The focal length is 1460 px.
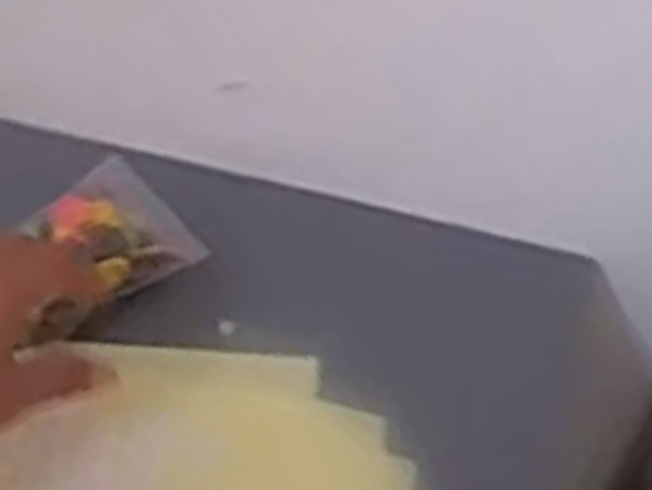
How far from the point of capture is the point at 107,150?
29.19 inches

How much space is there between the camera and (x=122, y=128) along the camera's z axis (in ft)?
2.400

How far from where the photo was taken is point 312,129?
0.734 m

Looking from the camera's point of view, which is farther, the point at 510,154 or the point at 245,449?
the point at 510,154

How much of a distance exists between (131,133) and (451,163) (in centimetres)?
16.2

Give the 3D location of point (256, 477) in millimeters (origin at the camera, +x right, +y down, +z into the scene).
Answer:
(-31, 104, 655)

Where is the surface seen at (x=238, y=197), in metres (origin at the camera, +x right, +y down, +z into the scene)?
(-0.045, -0.025, 0.752)

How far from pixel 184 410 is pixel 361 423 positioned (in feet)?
0.273

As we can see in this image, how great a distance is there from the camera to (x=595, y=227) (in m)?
0.741

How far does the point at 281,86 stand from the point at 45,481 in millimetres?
223

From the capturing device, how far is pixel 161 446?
664 mm

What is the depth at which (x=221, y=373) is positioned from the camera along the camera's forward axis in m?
0.691

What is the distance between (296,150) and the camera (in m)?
0.740

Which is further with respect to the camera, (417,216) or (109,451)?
(417,216)

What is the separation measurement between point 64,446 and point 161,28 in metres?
0.203

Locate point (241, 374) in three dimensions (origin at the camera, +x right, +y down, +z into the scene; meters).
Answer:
(-0.040, 0.062, 0.691)

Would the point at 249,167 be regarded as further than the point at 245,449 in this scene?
Yes

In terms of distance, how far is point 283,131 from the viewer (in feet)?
2.410

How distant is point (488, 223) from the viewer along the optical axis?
2.460ft

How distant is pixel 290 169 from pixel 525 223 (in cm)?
12.3

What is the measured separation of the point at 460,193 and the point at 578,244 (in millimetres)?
65
